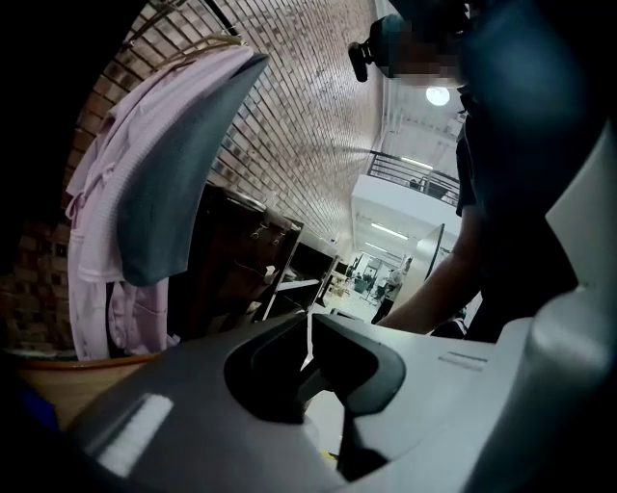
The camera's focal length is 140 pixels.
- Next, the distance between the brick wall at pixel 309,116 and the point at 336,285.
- 4.37 meters
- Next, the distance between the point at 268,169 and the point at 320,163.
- 0.77 meters
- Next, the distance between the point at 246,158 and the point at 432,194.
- 3.85 meters
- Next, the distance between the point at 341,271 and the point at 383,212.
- 2.87 meters
